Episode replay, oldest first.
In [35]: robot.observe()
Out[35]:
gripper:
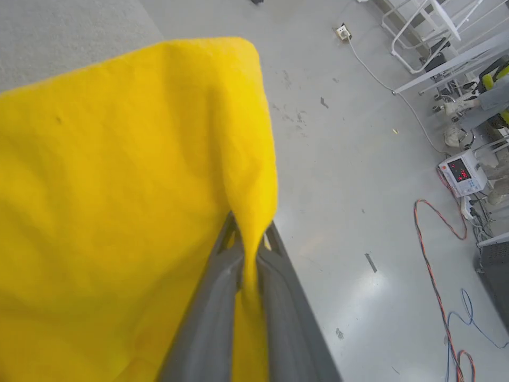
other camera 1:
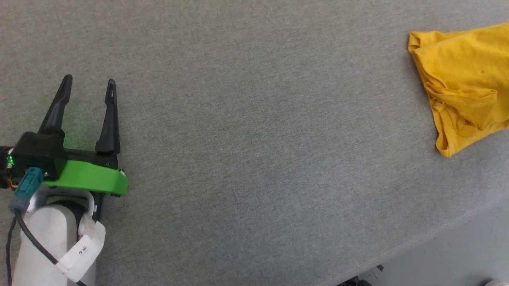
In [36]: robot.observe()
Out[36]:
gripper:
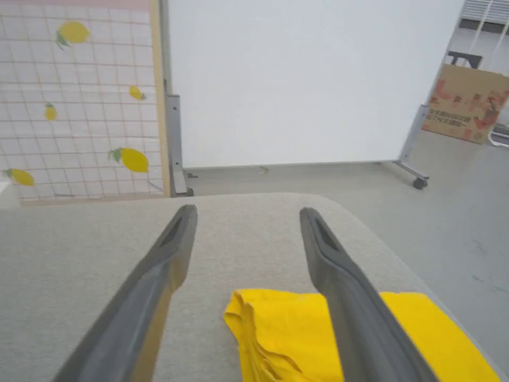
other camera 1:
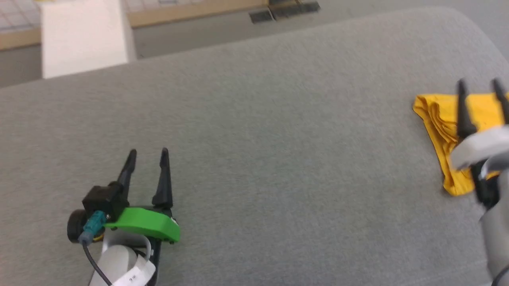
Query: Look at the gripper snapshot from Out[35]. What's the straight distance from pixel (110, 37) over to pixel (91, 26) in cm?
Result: ~1.7 centimetres
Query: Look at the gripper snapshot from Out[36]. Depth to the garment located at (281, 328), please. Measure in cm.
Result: ~19.6 centimetres
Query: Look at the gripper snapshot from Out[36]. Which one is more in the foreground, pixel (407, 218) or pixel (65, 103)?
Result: pixel (65, 103)
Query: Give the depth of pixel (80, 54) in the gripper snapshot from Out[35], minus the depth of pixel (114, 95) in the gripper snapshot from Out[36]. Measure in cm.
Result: -50.5 centimetres
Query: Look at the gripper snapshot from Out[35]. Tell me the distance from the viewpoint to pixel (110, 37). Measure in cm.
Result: ~23.0 centimetres
